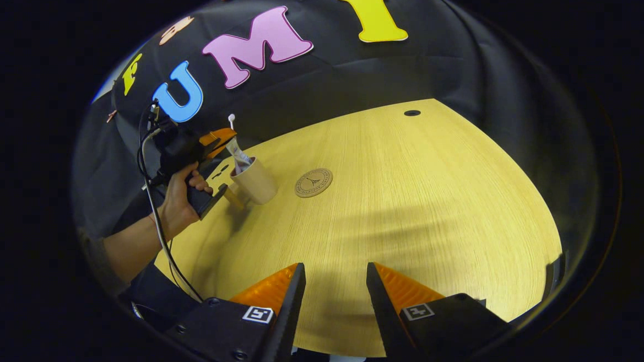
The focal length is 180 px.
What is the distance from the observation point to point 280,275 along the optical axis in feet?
0.386

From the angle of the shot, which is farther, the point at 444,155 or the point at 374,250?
the point at 444,155

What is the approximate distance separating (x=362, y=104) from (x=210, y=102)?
620mm

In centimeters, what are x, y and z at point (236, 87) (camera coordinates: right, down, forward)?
(-33.0, -40.6, 52.8)

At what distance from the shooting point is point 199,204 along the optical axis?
24.8 centimetres

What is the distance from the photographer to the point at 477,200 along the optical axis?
17.8cm

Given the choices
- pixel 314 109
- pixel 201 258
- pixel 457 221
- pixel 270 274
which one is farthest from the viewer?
pixel 314 109

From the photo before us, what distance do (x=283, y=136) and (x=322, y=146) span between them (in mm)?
287

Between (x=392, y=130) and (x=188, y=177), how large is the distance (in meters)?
0.483

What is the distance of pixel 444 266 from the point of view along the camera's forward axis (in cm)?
14.2

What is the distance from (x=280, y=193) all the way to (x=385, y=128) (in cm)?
34.1

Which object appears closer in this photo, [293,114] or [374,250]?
[374,250]

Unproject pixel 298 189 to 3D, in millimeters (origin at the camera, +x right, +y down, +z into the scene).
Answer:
(-52, 22, 385)

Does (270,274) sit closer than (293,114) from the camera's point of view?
Yes

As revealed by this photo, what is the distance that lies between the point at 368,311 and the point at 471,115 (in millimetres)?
724

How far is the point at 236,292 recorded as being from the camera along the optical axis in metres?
0.223

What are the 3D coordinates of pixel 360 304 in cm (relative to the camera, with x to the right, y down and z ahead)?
(4.2, 16.0, 15.0)

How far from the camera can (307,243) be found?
10.19 inches

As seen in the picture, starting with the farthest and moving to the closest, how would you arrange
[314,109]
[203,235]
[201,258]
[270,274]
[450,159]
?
[314,109] > [203,235] > [201,258] > [450,159] > [270,274]

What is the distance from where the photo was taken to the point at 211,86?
0.500 meters

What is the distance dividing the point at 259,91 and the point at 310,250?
2.061 feet

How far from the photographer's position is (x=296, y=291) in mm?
100

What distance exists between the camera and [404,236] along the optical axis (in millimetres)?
202
